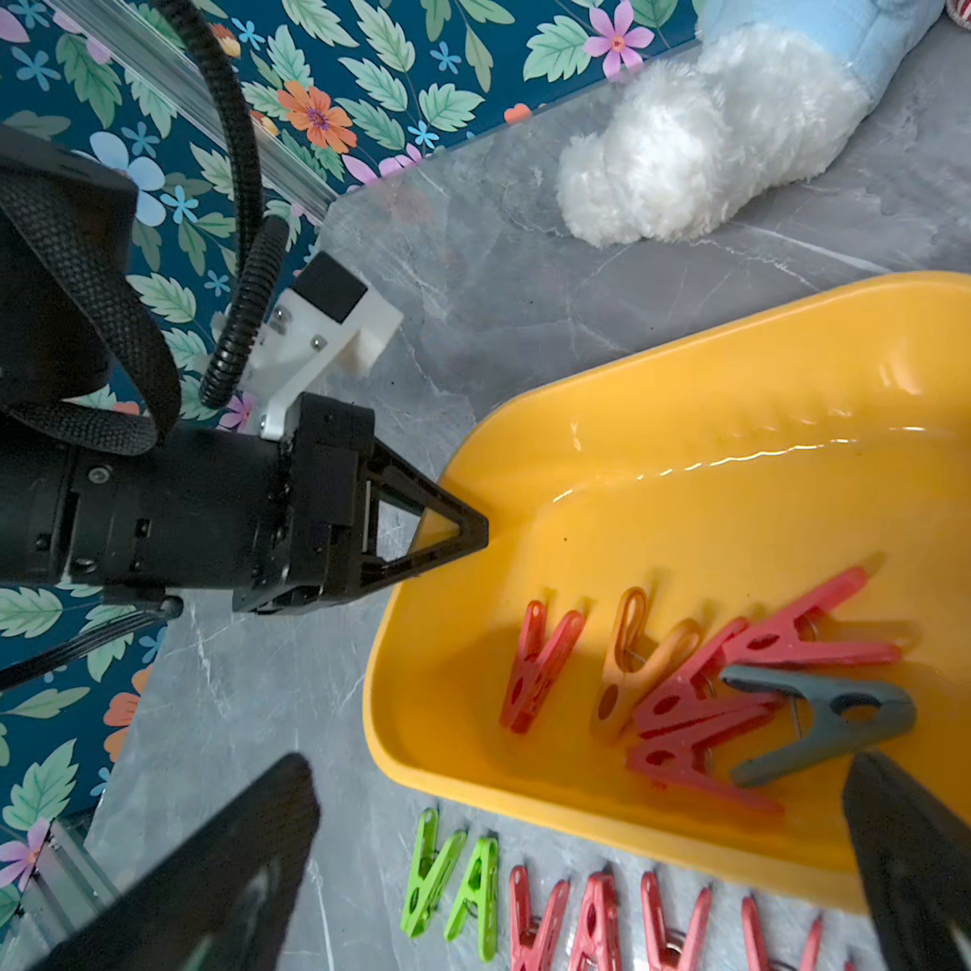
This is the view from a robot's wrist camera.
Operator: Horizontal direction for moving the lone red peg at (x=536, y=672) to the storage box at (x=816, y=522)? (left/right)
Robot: right
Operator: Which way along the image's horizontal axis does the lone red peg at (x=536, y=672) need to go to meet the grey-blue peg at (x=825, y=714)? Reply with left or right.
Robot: right
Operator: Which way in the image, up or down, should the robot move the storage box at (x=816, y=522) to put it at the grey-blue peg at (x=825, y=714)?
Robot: down
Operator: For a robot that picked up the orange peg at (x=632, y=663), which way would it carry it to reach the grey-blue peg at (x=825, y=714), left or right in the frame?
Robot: right
